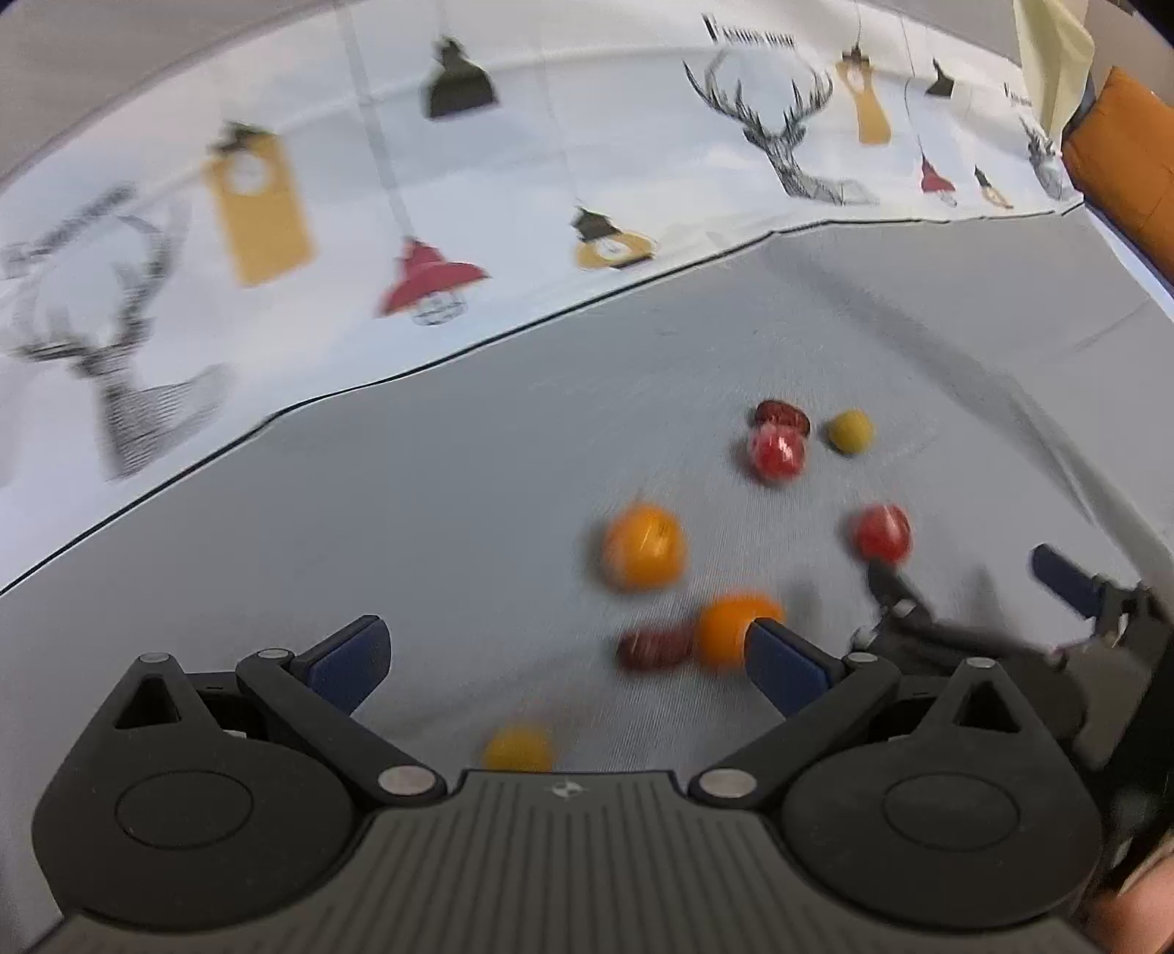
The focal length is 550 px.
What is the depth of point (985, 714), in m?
0.07
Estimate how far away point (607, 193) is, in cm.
40.0
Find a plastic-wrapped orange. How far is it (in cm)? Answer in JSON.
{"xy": [723, 624], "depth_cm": 21.7}
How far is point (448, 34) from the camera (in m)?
0.29
